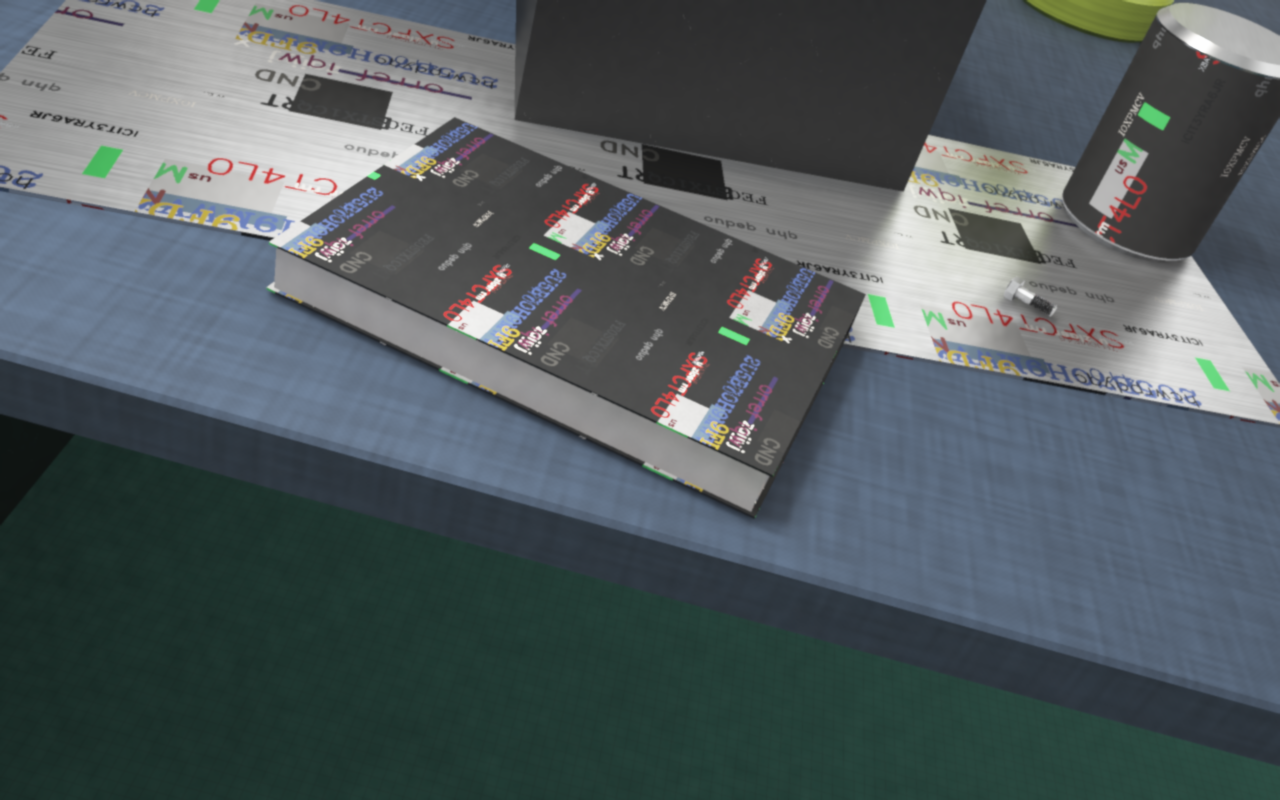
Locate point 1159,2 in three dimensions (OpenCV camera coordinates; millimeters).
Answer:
(382, -293, 881)

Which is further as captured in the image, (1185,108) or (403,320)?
(1185,108)

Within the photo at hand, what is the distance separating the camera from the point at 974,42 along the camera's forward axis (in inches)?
32.09

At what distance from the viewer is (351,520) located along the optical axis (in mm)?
1385

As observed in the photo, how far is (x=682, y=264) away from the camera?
466mm

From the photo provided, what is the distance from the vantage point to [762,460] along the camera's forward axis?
387 millimetres

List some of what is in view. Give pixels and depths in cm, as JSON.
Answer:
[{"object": "book", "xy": [577, 306], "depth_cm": 42.8}]

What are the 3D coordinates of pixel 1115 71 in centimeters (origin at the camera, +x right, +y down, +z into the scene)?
(33.4, -23.1, 84.0)

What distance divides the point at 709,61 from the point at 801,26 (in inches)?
1.75

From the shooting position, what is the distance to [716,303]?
45.1 cm

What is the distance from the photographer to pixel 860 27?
0.550 metres

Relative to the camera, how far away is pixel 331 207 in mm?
438

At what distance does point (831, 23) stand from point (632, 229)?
0.155m

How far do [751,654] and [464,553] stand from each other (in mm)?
351

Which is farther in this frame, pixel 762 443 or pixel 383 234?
pixel 383 234

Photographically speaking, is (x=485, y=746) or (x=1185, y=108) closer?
(x=1185, y=108)

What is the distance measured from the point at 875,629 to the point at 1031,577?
0.061 meters

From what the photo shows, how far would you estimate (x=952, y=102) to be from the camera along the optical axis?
2.370 feet
